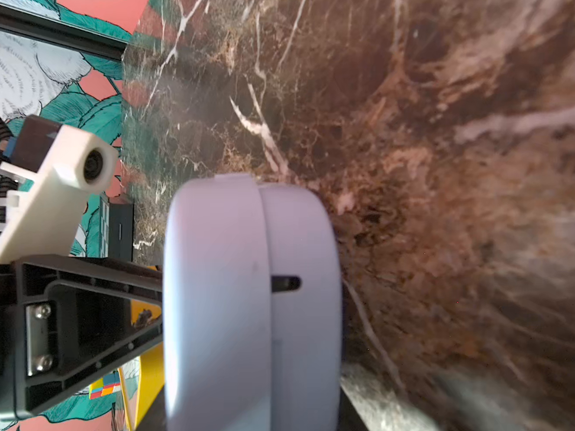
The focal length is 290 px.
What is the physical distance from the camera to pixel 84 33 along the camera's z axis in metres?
0.503

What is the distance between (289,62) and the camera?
5.63 inches

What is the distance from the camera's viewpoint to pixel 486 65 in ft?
0.272

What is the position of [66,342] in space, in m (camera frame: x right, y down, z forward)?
(-0.105, 0.056, 0.124)

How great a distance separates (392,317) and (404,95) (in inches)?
2.64

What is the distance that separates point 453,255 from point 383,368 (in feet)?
0.142

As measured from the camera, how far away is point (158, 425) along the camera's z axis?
0.068m

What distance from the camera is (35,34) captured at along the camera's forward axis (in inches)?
18.33

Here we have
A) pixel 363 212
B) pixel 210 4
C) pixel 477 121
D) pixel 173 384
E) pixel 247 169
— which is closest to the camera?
pixel 173 384

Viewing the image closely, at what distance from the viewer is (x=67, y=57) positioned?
50.8 cm

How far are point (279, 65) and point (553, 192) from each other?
119 mm

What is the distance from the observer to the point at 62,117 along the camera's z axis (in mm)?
507

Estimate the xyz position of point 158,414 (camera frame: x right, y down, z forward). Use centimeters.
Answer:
(-3.4, 4.8, 7.1)

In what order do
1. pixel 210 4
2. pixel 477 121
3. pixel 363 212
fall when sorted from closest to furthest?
pixel 477 121
pixel 363 212
pixel 210 4

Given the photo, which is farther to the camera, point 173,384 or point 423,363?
point 423,363

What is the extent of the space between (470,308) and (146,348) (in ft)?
0.428

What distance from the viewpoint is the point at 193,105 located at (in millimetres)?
237

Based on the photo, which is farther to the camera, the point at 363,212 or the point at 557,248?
the point at 363,212

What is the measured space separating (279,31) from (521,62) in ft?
0.351

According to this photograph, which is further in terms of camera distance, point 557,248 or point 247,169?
point 247,169

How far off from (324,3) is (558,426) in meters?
0.144

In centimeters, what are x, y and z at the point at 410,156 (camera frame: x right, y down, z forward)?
(3.7, -1.7, 9.8)

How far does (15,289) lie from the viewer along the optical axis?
0.403ft
